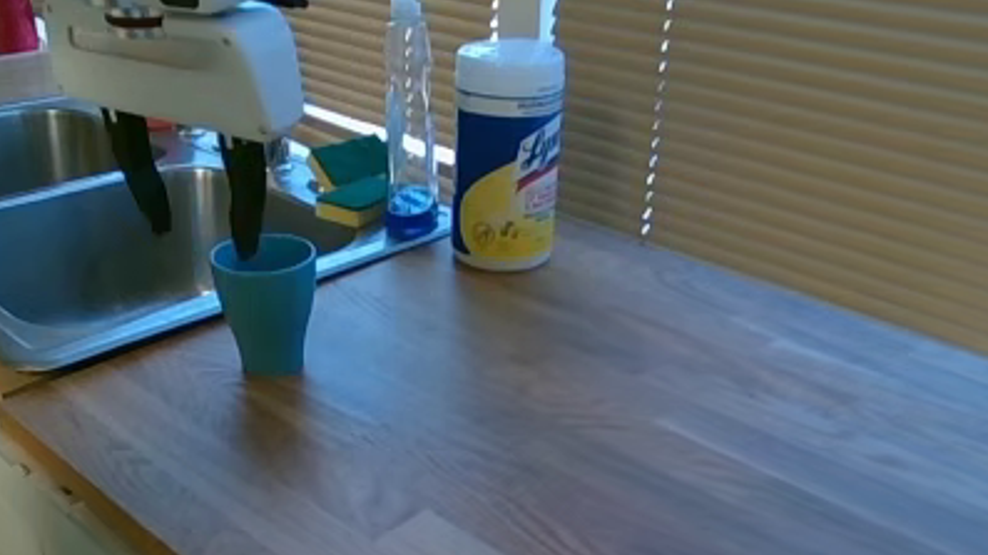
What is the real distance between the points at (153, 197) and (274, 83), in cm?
17.3
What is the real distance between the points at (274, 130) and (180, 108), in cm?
7.5
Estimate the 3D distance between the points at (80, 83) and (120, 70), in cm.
4.6
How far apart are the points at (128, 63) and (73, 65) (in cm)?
5.7
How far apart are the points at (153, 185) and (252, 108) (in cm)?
15.1
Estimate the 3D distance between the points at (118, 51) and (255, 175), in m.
0.115
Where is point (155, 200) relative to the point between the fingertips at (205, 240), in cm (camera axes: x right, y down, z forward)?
-3.7, -2.9, 0.1
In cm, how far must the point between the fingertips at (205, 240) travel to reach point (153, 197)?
4.9
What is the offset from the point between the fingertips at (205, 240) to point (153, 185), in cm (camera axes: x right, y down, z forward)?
-3.7, -3.9, -0.5
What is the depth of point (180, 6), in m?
0.560
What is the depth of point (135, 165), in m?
0.693
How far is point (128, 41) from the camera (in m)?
0.623
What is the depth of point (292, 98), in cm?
59.7
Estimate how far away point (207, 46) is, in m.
0.588
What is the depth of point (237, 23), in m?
0.559
